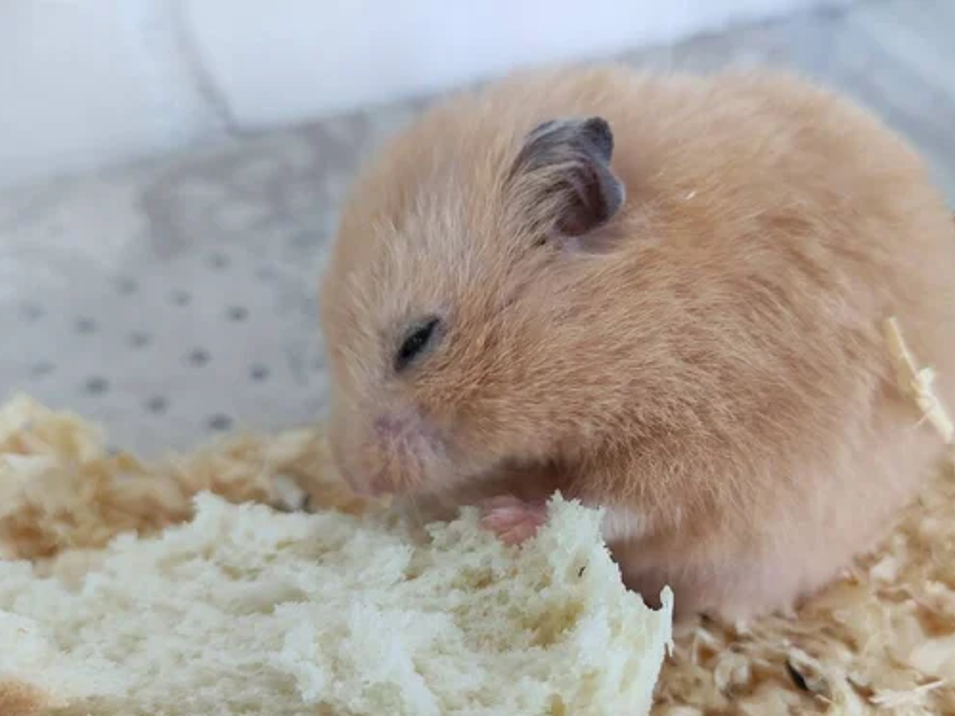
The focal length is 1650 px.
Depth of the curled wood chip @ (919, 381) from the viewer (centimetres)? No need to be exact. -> 21 centimetres
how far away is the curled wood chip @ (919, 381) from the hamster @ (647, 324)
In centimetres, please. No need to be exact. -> 4 centimetres
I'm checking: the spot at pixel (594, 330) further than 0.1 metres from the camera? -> yes
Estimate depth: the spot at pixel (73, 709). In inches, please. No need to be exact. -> 7 inches
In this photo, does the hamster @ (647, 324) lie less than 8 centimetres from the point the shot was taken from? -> no
